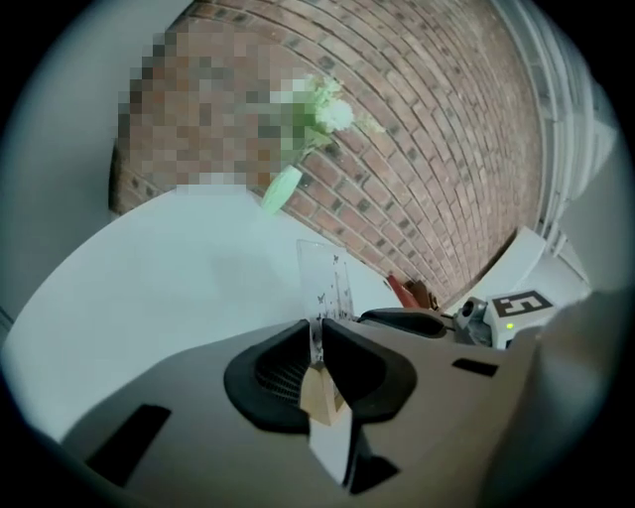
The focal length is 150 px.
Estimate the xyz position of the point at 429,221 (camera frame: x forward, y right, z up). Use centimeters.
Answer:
(53.2, 47.4, 12.1)

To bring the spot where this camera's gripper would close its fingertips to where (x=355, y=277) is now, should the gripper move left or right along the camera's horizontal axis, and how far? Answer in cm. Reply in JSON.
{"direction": "right", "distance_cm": 11.3}

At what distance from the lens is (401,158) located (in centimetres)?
38.2

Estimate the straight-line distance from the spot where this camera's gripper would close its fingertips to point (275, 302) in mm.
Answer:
94

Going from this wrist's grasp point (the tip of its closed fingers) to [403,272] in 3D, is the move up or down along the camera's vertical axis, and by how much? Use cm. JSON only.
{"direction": "down", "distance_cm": 5.6}

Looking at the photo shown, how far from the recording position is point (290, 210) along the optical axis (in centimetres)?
44.0

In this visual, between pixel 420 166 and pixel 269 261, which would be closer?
pixel 269 261

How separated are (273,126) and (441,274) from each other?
1.11 metres

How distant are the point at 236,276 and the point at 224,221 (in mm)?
111

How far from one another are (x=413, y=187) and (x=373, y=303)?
0.41 metres

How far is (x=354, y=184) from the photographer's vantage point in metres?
0.42

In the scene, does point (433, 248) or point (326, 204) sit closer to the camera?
point (326, 204)

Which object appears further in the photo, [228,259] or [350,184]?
[350,184]

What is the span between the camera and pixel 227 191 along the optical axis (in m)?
0.30

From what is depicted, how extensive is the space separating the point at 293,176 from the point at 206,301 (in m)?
0.30

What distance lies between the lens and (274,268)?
0.23 metres

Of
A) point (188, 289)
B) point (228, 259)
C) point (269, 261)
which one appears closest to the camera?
point (188, 289)

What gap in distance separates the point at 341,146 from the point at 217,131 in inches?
13.05

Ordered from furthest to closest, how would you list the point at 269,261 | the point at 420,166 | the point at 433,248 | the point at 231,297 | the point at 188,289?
the point at 433,248, the point at 420,166, the point at 269,261, the point at 231,297, the point at 188,289

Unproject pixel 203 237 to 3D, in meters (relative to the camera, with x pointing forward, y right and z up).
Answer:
(0.173, -0.149, 0.018)

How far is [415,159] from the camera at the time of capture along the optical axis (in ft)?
1.26

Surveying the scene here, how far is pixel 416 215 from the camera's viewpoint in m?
0.51

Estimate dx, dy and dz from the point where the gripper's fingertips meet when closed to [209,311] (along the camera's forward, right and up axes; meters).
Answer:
(0.009, -0.108, -0.004)

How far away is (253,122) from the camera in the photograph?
0.29 meters

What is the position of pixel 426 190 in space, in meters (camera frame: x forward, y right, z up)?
(0.452, 0.403, 0.218)

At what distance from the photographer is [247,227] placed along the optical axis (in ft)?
0.84

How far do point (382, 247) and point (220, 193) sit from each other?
22.30 inches
